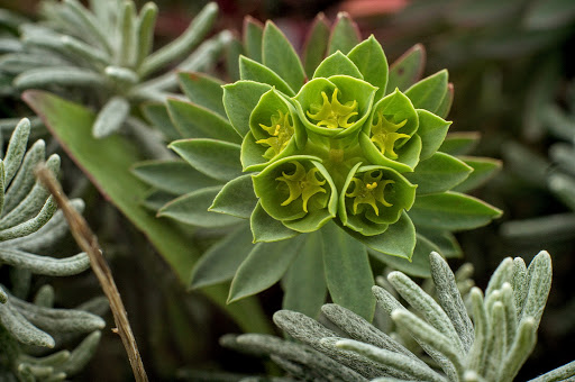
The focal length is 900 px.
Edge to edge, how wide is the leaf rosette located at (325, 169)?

~6.8 centimeters

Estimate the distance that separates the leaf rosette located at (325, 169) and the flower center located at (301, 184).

~0.9 centimeters

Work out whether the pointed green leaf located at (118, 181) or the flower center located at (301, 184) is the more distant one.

the pointed green leaf

